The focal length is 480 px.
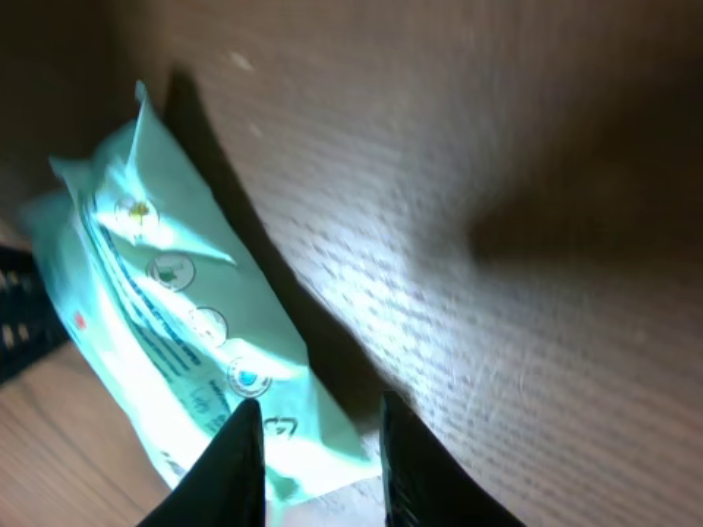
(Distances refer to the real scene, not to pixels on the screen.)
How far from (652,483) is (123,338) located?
0.141 metres

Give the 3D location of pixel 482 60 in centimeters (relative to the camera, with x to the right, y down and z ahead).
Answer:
(2.8, -4.4, 10.5)

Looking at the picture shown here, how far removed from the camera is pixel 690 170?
99mm

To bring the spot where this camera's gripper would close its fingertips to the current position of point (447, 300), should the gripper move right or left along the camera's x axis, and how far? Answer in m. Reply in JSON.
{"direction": "right", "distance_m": 0.033}

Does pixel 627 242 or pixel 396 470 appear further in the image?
pixel 627 242

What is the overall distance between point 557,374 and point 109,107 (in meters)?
0.152

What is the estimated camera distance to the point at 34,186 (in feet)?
0.561

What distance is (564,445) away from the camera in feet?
0.414

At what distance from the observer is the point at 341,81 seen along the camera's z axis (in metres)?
0.117

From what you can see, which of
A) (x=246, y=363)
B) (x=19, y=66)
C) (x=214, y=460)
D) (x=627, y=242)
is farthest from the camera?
(x=19, y=66)

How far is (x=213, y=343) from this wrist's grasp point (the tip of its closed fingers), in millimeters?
46

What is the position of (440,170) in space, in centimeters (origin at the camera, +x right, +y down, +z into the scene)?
(2.1, -2.2, 11.6)

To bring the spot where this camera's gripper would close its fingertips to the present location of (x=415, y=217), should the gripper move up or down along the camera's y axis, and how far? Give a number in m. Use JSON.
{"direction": "up", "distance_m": 0.046}

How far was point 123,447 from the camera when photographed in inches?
7.94

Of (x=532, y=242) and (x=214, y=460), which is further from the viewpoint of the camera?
(x=532, y=242)

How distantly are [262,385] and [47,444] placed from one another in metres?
0.173

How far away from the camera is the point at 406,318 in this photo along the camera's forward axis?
131 millimetres

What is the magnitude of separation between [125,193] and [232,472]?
0.090m

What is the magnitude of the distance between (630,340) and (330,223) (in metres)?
0.076

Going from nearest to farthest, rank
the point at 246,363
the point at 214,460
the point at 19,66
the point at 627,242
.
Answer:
1. the point at 214,460
2. the point at 627,242
3. the point at 246,363
4. the point at 19,66

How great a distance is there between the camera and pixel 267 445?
128 millimetres

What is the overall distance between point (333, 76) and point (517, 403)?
0.314 feet

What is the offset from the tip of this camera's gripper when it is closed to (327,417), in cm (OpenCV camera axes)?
(0.2, 0.7, 3.5)

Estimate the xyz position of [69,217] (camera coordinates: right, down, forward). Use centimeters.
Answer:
(-8.5, -1.4, 13.6)

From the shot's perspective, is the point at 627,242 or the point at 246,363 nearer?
the point at 627,242

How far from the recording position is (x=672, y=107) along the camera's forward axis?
0.096 m

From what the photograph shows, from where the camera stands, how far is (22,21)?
149 millimetres
